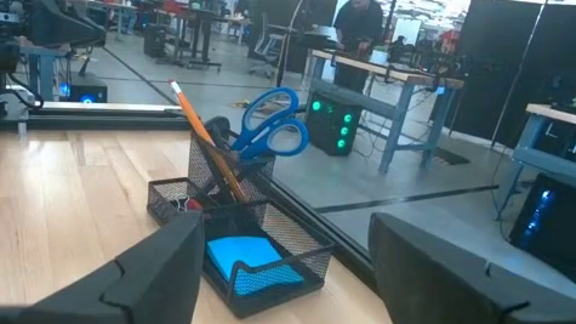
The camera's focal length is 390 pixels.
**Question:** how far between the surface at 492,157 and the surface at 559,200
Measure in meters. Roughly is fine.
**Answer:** about 2.33 meters

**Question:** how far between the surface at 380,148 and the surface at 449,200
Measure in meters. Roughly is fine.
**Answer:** about 0.94 meters

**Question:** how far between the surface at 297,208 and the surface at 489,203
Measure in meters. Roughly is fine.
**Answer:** about 3.42 meters

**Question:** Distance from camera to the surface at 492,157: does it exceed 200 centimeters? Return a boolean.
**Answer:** true

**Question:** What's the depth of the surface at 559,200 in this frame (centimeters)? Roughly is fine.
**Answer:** about 275 centimeters

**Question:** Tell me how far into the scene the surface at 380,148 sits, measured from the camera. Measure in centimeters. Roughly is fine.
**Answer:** about 408 centimeters

